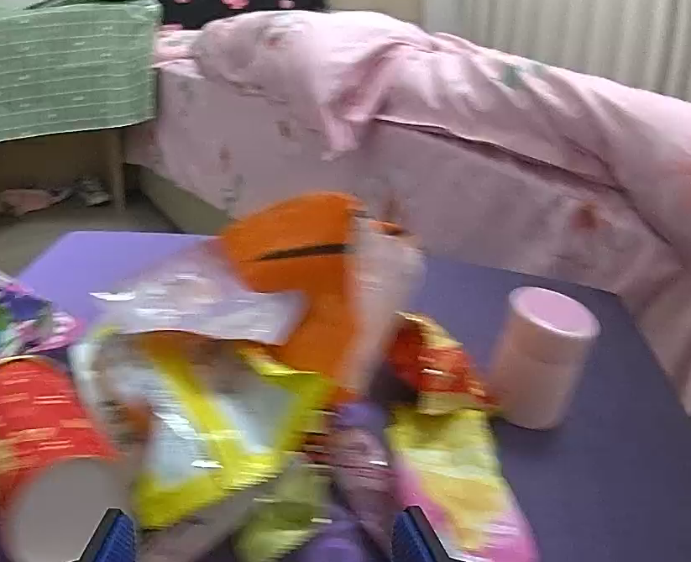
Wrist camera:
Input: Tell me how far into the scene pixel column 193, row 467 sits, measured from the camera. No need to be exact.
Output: Its depth is about 16 cm.
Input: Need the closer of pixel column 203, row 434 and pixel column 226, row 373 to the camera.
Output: Pretty sure it's pixel column 203, row 434.
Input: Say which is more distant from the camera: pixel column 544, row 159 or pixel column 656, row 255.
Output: Pixel column 544, row 159.
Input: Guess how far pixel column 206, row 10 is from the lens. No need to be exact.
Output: Close to 184 cm.
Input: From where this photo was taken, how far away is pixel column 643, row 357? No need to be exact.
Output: That's 37 cm.
